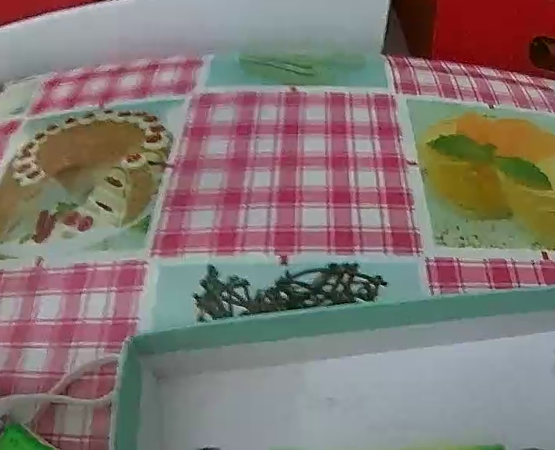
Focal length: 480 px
### At what distance from the camera does the spot at (39, 426) appear? A rough figure will do.
17 cm

### Find the distance between the spot at (444, 20) and the camera. A rough figure will do.
37 cm

### How far is the spot at (292, 36) from me, looking through this camera? A rough figure will do.
37 cm

### What depth would a depth sensor at the camera report for the spot at (493, 224)? A rough figure will do.
22 cm

